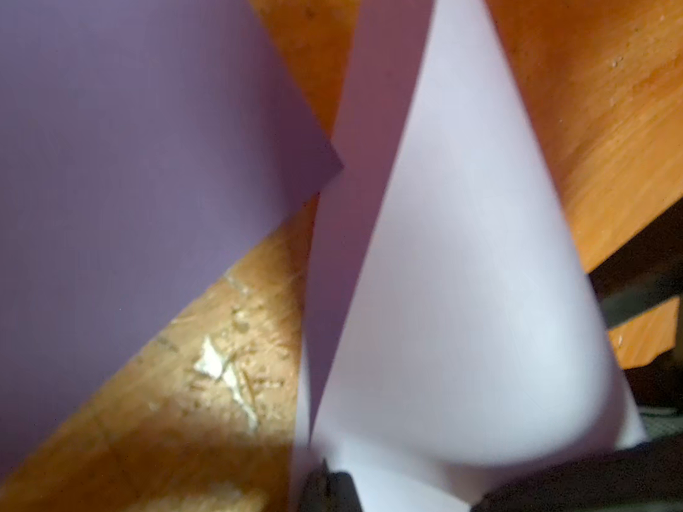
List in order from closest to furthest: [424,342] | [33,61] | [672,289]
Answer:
[33,61]
[424,342]
[672,289]

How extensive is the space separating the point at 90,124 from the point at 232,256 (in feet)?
0.096

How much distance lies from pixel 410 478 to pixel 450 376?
3.0cm

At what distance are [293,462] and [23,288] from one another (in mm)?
61

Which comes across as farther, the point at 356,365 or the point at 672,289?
the point at 672,289

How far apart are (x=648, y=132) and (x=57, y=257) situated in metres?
0.249

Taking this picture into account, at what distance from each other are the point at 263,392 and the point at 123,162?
0.156 feet

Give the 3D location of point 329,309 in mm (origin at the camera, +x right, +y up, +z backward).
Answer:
(-2, -10, -81)

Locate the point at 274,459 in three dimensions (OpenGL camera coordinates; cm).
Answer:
(-1.4, -4.0, -8.8)

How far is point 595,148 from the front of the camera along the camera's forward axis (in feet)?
0.571

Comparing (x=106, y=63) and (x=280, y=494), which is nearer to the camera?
(x=106, y=63)

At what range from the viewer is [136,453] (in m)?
0.069

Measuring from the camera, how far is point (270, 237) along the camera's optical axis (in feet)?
0.265

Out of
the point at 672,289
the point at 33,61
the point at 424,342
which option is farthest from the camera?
the point at 672,289

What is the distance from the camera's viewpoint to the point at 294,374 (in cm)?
8.9

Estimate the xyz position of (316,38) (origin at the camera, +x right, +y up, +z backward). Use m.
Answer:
(-0.005, 0.040, -0.082)

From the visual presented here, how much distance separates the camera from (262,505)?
87 millimetres

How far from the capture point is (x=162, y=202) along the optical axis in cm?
6.7

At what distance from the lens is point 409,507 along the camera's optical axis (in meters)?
0.101

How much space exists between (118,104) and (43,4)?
0.54 inches

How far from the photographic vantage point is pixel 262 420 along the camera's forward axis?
0.085m

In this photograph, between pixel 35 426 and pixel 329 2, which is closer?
pixel 35 426

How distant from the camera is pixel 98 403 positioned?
0.064 m
